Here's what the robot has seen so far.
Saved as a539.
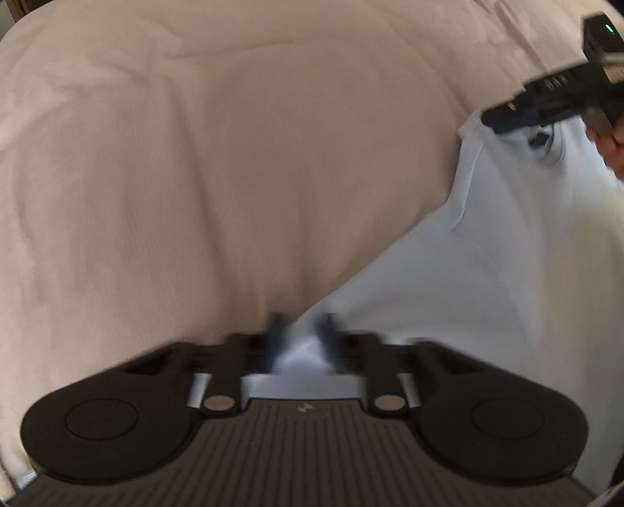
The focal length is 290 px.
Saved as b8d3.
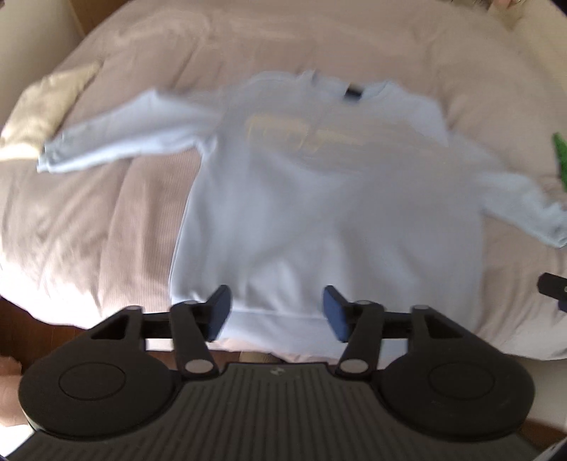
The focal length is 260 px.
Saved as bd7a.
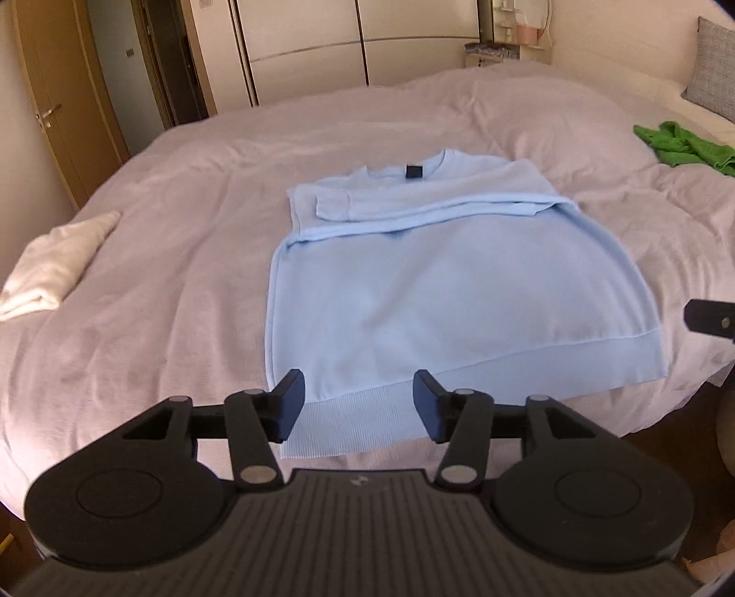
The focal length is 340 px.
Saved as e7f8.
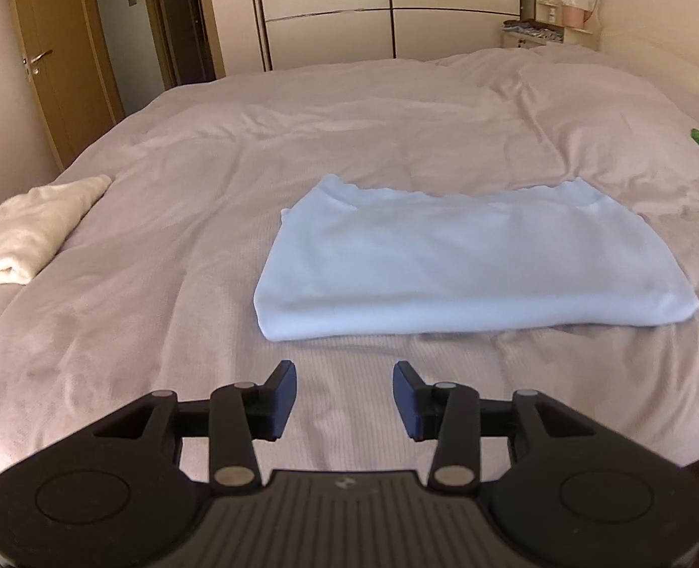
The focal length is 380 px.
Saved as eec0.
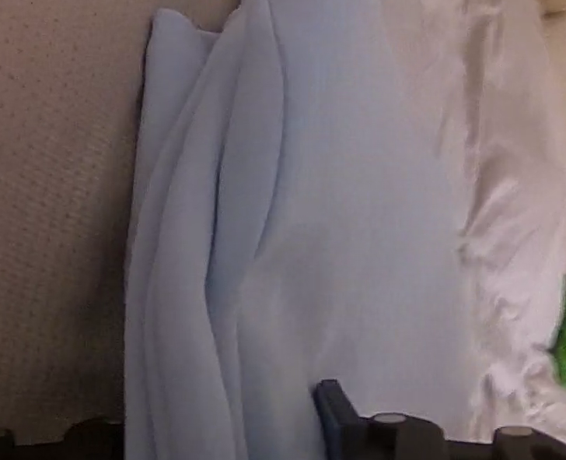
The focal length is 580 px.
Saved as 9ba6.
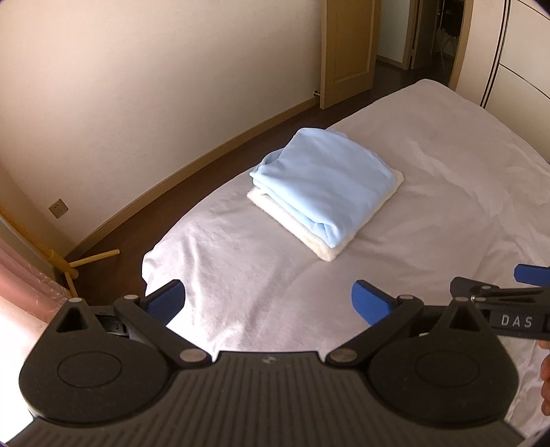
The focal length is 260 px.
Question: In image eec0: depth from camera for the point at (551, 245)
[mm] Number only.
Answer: 729

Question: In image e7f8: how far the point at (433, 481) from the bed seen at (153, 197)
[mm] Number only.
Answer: 648

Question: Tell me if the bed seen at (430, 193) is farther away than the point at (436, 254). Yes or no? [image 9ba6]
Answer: Yes.

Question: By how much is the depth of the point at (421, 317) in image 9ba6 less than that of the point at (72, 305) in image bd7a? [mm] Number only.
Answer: 360

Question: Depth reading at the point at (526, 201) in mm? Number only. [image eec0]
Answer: 663

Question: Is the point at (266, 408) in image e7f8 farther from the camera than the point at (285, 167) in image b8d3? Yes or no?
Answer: No.

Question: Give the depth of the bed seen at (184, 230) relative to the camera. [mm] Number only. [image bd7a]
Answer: 550

